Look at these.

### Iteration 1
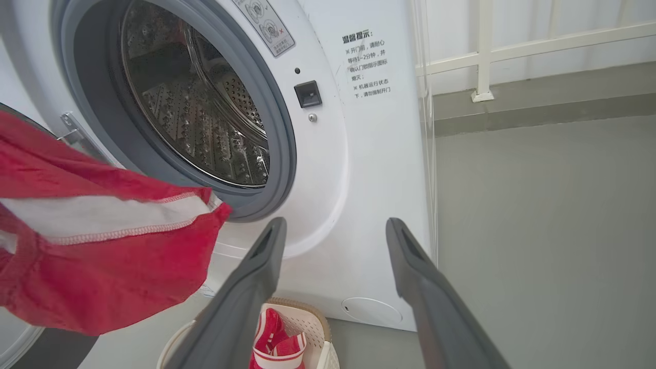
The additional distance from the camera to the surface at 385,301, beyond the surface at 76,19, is 131 millimeters.

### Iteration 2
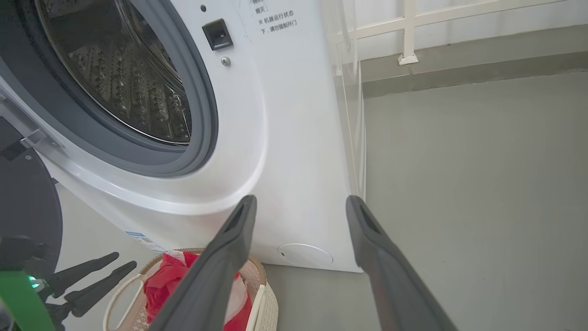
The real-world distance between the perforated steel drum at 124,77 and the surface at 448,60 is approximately 1030 millimeters.

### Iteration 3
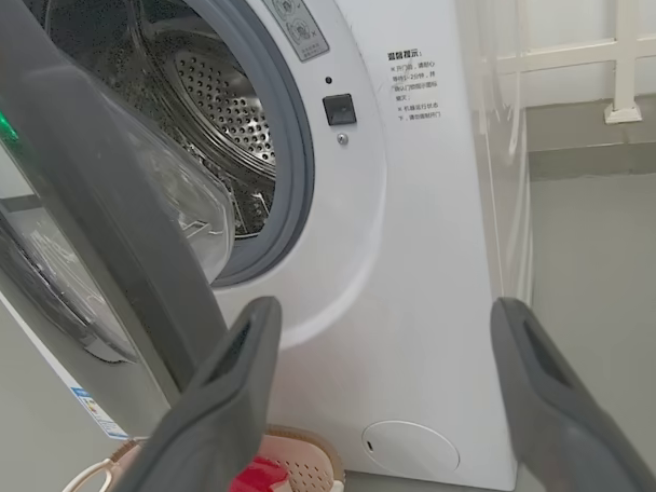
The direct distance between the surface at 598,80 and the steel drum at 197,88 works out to 812 millimeters.
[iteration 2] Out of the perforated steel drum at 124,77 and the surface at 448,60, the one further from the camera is the surface at 448,60.
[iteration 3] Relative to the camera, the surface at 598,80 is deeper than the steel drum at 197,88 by 296 millimeters.
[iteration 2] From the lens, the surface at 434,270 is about 395 millimeters away.
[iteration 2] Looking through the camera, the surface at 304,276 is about 451 millimeters away.
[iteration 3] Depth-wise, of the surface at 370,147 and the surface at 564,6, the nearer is the surface at 370,147.
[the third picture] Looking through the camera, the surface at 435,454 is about 524 millimeters away.
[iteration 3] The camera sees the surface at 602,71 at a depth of 1030 millimeters.
